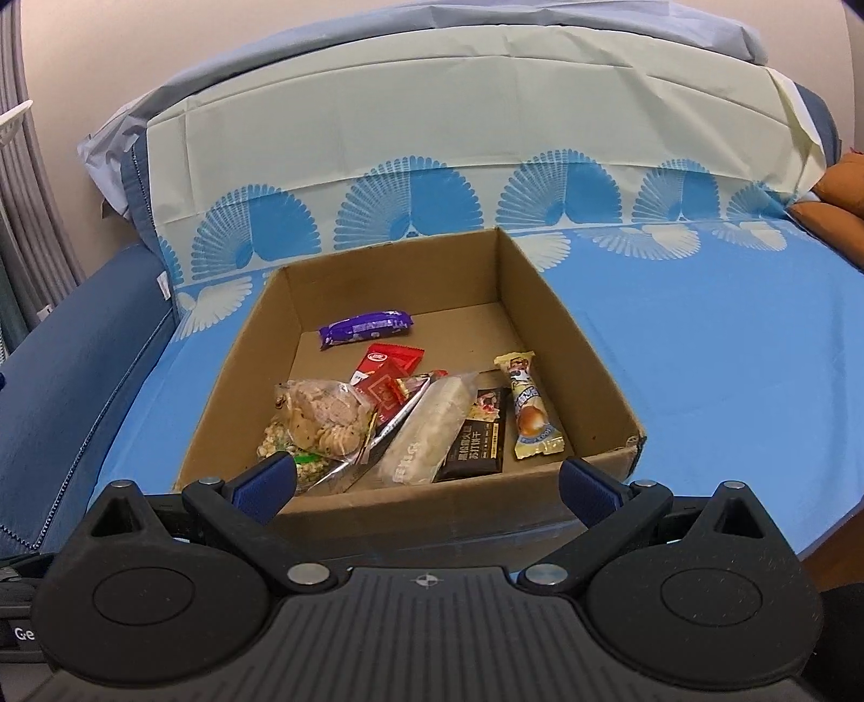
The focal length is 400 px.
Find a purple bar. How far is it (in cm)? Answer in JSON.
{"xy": [373, 325], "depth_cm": 46.9}
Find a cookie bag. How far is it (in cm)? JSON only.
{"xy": [325, 418], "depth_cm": 29.8}
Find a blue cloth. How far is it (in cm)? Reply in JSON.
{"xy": [109, 328], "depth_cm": 47.9}
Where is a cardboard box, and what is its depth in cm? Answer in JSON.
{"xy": [475, 298], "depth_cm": 50.9}
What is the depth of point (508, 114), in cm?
63.1
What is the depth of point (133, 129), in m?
0.565
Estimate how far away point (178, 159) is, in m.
0.600
